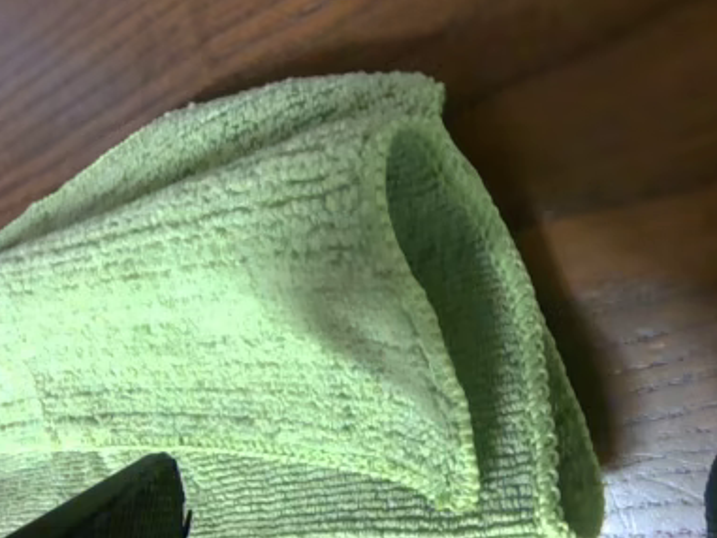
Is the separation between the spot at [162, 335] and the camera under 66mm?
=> nope
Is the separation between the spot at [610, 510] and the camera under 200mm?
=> yep
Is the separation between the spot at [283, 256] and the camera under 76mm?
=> nope
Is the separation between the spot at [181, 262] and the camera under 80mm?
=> nope
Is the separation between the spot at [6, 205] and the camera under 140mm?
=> nope
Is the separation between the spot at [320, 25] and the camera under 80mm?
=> nope
